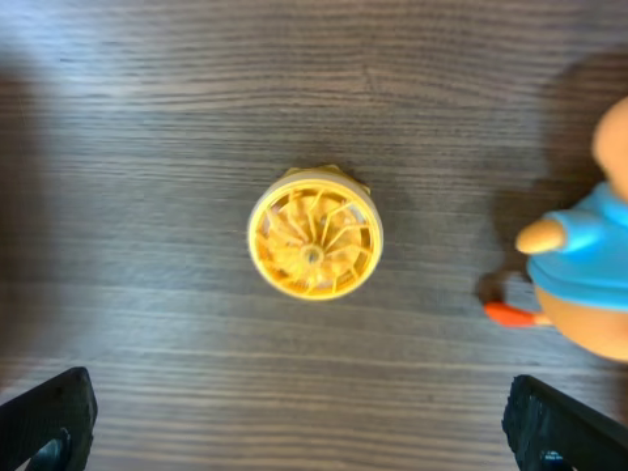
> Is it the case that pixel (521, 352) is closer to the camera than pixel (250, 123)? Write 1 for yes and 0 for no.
0
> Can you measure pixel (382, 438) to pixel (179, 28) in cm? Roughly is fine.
22 cm
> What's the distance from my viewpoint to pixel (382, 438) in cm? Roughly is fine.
23 cm
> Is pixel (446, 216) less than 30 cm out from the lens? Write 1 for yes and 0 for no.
1
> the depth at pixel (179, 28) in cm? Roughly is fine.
16 cm
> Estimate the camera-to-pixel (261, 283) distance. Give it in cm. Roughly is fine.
20 cm
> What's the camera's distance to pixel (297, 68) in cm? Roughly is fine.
16 cm
